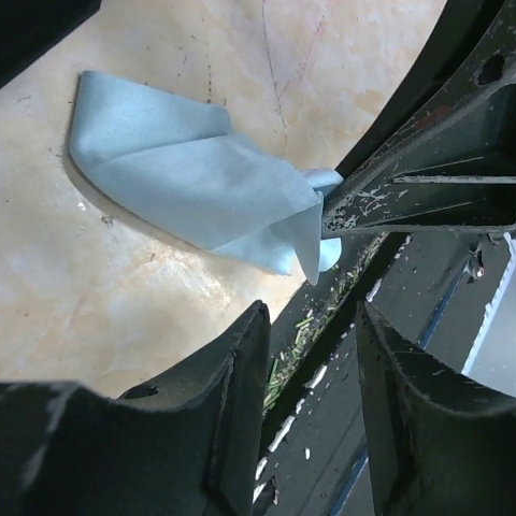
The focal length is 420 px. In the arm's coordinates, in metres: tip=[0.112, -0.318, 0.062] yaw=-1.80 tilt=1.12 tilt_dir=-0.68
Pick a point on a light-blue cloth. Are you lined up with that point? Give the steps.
Light-blue cloth: pixel (166, 153)
Going straight down, the gripper lands at: (235, 307)
Offset right in the image ~ -0.040 m
Offset up in the image ~ 0.060 m
Image right, in the arm's axes = (cos(yaw), sin(yaw)) = (cos(-1.80), sin(-1.80)) = (-0.227, -0.974)
Image up, in the arm's axes = (-sin(yaw), cos(yaw)) = (0.974, -0.227)
Move = offset right * image right + offset up * image up = -0.040 * (-0.227, -0.974) + 0.060 * (0.974, -0.227) = (0.068, 0.025) m
Goal = tip + move = (0.112, -0.318) + (0.068, 0.025) = (0.180, -0.293) m
Distance to move = sqrt(0.068**2 + 0.025**2) = 0.072 m
Lined up (within 0.02 m)? 0.072 >= 0.02, so no
